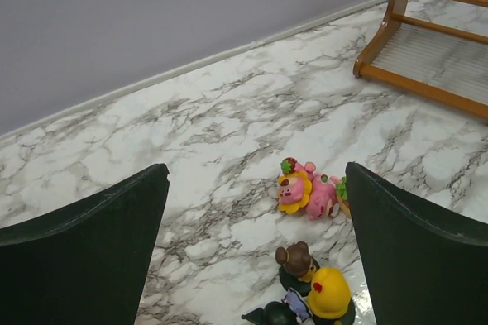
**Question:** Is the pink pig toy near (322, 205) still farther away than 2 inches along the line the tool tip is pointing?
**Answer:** Yep

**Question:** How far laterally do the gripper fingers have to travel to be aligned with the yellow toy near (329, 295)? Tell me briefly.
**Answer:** Just about 2.5 inches to the right.

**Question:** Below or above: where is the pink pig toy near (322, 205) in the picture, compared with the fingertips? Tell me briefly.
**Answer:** The pink pig toy near (322, 205) appears below the fingertips in the picture.

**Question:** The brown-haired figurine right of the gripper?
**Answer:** Yep

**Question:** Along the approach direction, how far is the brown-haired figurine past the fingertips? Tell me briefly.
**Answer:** I'd say 0.8 inches.

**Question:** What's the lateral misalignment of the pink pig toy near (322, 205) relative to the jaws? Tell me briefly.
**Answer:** Approximately 2.8 inches to the right.

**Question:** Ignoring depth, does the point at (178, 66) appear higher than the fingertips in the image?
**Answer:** Yep.

